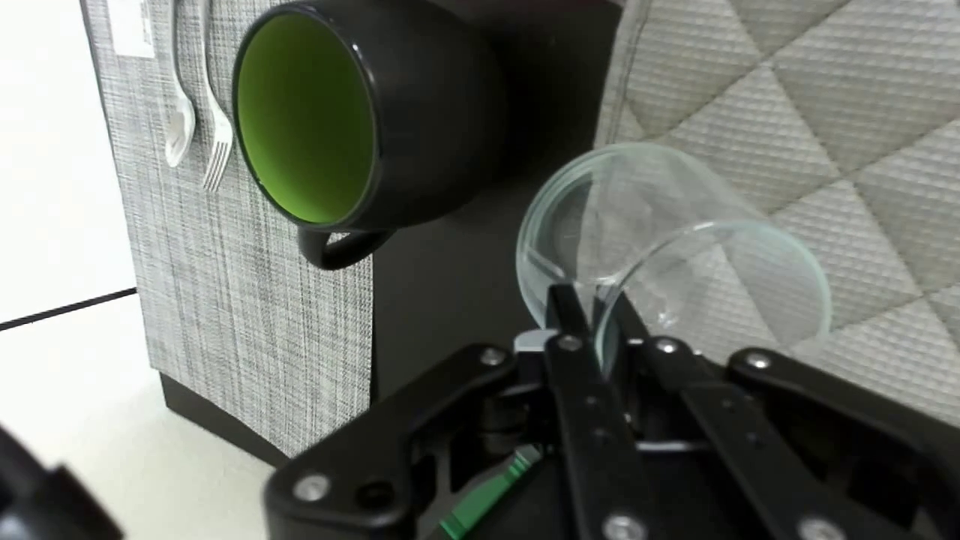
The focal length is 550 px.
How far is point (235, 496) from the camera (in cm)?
52.1
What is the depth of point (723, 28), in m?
0.218
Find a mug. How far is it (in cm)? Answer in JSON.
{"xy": [404, 119], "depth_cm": 20.4}
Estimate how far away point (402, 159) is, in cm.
20.9
